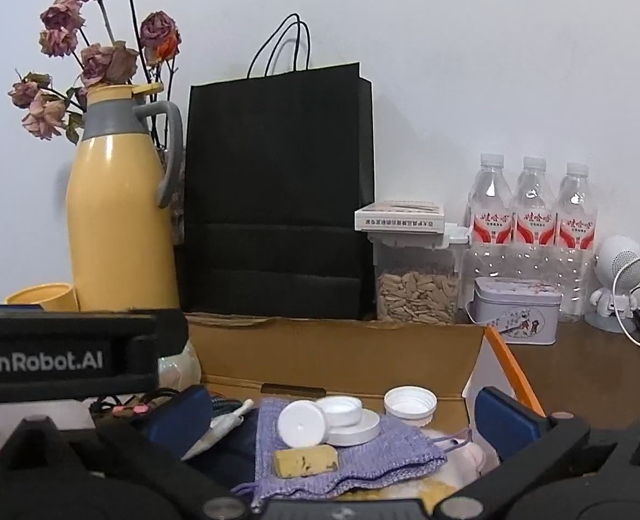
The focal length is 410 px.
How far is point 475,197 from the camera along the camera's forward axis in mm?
511

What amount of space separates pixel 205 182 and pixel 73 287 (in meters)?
0.226

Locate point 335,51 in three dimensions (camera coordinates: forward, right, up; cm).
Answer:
(55.4, 1.9, 31.6)

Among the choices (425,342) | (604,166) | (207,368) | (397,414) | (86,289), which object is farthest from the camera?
(604,166)

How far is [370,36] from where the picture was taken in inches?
21.09

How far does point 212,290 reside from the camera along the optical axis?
55.1 cm

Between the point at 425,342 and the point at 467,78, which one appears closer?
the point at 425,342

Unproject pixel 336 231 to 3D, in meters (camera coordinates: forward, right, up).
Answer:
(0.483, 0.020, 0.034)

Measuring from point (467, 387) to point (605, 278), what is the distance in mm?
317

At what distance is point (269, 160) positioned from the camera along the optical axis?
503mm

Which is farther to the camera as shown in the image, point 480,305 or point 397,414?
point 480,305

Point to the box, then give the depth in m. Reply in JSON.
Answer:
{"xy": [344, 353], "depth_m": 0.326}

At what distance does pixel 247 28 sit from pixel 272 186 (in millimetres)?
305

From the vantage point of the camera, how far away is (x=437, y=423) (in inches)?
11.16

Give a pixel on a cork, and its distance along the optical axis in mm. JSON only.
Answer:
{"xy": [304, 462], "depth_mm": 184}

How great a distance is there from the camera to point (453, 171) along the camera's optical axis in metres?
0.544

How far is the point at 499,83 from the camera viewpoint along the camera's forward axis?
49.9 centimetres

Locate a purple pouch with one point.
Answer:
(344, 457)

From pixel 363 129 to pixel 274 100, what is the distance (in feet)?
0.396

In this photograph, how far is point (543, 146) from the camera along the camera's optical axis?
0.498m
